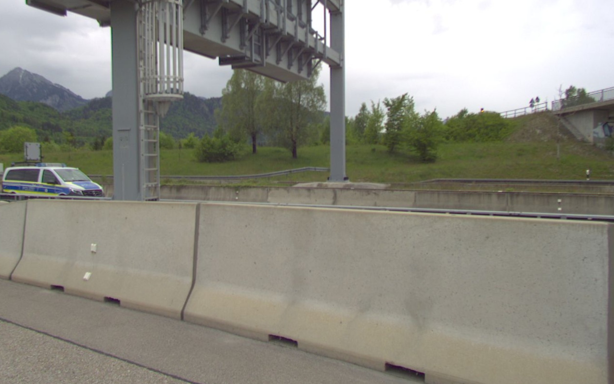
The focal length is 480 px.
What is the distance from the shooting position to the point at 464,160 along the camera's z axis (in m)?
50.8

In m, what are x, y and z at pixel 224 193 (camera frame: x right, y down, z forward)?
(-4.28, 0.07, 24.60)

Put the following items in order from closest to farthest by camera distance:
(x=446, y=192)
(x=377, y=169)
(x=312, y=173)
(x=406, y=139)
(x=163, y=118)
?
(x=163, y=118) → (x=446, y=192) → (x=312, y=173) → (x=377, y=169) → (x=406, y=139)

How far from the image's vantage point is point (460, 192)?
824 inches

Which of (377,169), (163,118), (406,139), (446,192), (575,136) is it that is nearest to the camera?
(163,118)

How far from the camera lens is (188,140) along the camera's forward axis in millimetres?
69861

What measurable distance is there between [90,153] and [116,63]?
6484cm

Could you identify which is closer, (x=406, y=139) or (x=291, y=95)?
(x=291, y=95)

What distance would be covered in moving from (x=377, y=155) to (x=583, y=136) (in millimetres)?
23522

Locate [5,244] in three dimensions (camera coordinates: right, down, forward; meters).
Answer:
(-4.58, 0.79, 6.84)

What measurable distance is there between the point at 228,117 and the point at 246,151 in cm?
658

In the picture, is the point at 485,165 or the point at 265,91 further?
the point at 265,91

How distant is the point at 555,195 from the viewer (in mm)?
19708

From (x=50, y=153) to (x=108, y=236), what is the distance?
78.1 m

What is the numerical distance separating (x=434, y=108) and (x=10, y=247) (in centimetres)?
6011

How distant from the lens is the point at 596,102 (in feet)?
192

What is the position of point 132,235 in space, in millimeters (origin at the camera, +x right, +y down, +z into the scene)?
(-2018, 492, 5376)

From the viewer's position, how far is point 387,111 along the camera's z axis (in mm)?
54064

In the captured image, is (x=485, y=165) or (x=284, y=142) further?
(x=284, y=142)

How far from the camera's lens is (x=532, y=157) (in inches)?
2059

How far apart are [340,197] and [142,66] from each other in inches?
577

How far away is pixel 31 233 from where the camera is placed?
6.51m

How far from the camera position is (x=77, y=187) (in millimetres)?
19278
